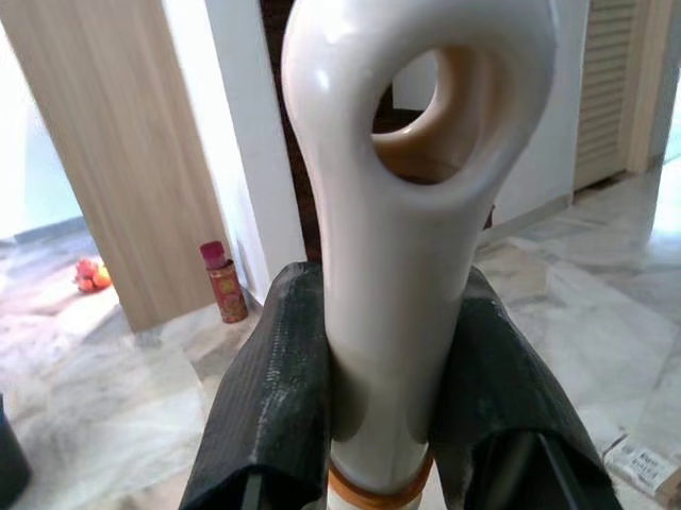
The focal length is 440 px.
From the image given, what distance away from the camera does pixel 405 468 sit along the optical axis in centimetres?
7.9

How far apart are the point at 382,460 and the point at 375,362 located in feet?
0.080

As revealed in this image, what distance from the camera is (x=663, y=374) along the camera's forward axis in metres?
1.089

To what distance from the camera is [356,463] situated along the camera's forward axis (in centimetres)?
7.9

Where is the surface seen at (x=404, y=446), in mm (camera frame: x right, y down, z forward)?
(10, 33, 74)

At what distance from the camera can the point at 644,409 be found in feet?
3.318

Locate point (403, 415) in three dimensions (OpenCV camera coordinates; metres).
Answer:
(0.009, 0.026, 0.069)

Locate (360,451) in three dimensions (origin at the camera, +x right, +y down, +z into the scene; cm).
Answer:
(0.3, 3.5, 7.7)

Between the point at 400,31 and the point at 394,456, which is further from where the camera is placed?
the point at 394,456

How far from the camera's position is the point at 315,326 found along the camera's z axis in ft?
0.222

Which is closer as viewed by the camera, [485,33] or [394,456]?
[485,33]

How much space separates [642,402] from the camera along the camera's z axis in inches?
40.51

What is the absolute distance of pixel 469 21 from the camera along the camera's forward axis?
53mm

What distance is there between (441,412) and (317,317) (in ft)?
0.081

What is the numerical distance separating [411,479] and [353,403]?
0.084 ft

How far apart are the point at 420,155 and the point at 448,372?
0.034m

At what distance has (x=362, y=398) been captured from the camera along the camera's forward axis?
6.9 cm

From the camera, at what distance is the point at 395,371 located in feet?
0.211
